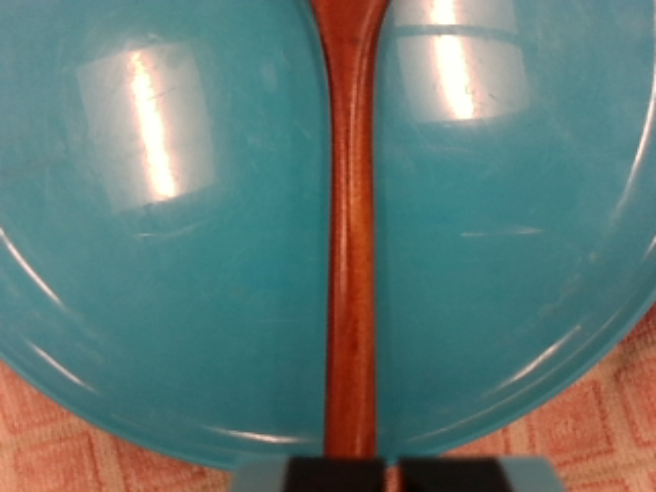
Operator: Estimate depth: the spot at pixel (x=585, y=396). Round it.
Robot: Roughly 0.14 metres.
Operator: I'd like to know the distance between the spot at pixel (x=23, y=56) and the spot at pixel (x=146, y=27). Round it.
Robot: Best guess: 0.03 metres.
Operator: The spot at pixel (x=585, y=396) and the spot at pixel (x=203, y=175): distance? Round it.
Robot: The distance is about 0.10 metres.
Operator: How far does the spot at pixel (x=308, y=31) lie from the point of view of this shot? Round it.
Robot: I'd estimate 0.13 metres.
